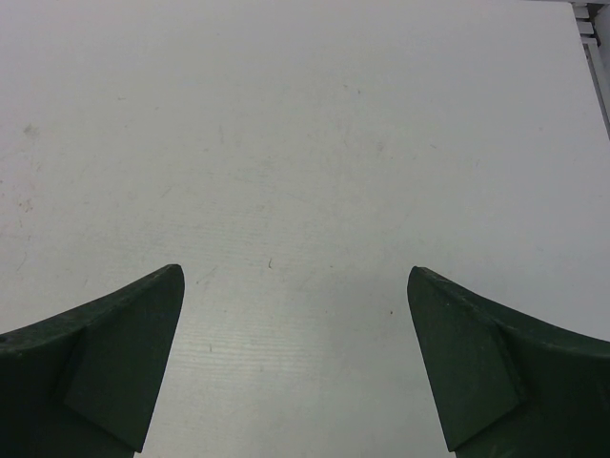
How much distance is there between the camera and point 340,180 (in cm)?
36.7

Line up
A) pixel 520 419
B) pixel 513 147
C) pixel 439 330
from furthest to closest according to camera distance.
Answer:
pixel 513 147 > pixel 439 330 > pixel 520 419

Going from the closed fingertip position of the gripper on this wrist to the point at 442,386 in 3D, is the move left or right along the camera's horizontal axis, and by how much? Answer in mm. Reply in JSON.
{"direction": "right", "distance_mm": 46}

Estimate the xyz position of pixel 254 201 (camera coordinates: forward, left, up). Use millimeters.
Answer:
(360, 47, 25)

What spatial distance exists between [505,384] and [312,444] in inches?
9.15

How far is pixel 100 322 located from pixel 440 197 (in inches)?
12.81

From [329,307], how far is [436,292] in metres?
0.202

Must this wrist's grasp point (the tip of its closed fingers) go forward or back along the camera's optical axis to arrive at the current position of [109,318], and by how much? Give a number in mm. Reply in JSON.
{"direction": "back", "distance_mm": 58}

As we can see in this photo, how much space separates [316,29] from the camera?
1.513ft

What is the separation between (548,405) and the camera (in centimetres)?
6.6

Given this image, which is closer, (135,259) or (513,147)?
(135,259)

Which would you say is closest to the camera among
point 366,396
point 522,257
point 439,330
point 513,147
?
point 439,330

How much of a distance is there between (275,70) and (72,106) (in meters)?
0.234

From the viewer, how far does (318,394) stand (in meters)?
0.287

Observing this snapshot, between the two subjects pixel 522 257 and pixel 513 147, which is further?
pixel 513 147

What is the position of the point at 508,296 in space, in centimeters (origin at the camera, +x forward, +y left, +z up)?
(31.3, -17.3, -5.8)

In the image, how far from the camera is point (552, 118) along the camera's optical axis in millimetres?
390

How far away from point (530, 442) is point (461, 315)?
0.108 feet

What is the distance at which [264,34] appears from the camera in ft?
1.510

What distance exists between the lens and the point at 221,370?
0.971ft

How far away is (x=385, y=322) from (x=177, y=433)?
18.1 cm

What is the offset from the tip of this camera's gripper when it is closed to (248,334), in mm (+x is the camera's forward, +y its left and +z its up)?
(158, 42, -69)

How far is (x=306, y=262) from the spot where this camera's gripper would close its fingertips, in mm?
183

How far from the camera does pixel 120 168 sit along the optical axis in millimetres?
382

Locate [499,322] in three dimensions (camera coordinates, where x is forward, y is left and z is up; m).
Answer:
(0.088, -0.046, -0.022)

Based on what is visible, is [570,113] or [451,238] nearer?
[451,238]

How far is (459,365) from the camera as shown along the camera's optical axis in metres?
0.102
